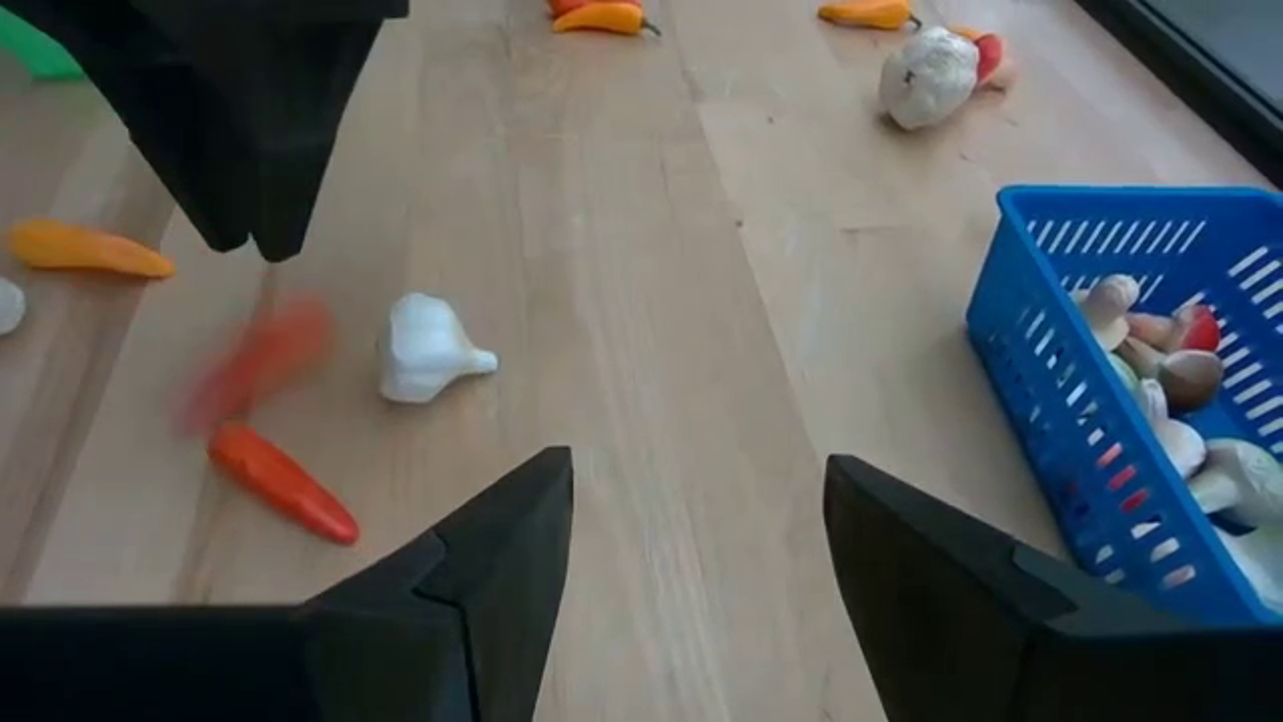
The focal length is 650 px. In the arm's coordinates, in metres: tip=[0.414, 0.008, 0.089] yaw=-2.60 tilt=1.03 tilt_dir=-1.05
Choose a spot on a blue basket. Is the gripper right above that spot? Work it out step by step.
Blue basket: pixel (1191, 239)
Going straight down, the gripper lands at: (673, 636)
Gap right in the picture ≈ 0.200 m
Gap up in the picture ≈ 0.138 m
Picture right, in the arm's axes = (cos(yaw), sin(yaw)) = (cos(-2.60), sin(-2.60)) = (-0.857, -0.516)
Picture up, in the arm's axes = (-sin(yaw), cos(yaw)) = (0.516, -0.857)
Move = gap right · picture right + gap up · picture up = 0.200 · (-0.857, -0.516) + 0.138 · (0.516, -0.857) = (-0.100, -0.221) m
New position = tip + move = (0.414, 0.008) + (-0.100, -0.221) = (0.314, -0.213) m
Distance to move = √((-0.100)² + (-0.221)²) = 0.243 m
Lined up (within 0.02 m)? 0.243 ≥ 0.02, so no
